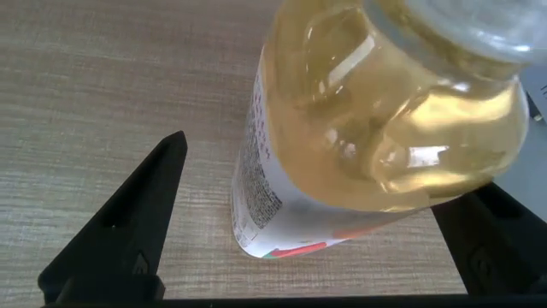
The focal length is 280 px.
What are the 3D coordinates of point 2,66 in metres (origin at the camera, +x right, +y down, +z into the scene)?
(-0.177, -0.057, 0.180)

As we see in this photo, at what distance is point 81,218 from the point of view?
156 millimetres

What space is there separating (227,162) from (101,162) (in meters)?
0.078

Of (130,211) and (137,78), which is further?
(137,78)

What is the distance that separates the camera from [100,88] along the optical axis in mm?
191

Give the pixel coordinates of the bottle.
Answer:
[359,145]

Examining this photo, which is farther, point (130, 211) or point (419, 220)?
point (419, 220)

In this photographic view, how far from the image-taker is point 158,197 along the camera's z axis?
0.090m

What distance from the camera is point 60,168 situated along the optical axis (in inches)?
6.46

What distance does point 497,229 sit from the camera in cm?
7.2

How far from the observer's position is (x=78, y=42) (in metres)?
0.201

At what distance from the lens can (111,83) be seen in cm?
19.5

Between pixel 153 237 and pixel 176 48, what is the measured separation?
178 mm

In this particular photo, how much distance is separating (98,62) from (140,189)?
0.531ft

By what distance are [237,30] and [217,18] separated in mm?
20

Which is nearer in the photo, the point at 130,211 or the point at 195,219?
the point at 130,211

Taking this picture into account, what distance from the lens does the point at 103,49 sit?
0.204 meters

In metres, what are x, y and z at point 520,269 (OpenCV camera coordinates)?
(0.059, 0.028, 0.065)
